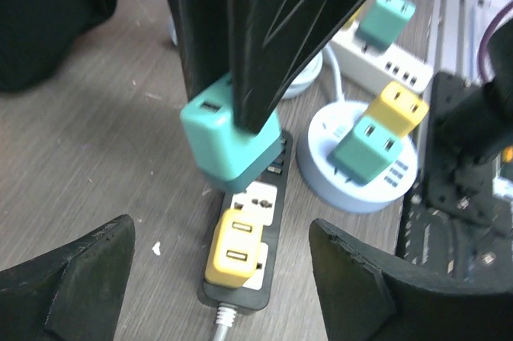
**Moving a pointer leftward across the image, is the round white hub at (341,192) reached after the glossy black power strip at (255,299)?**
no

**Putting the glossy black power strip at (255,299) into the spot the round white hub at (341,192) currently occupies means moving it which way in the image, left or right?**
right

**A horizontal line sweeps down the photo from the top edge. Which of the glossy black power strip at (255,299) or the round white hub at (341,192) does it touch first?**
the round white hub

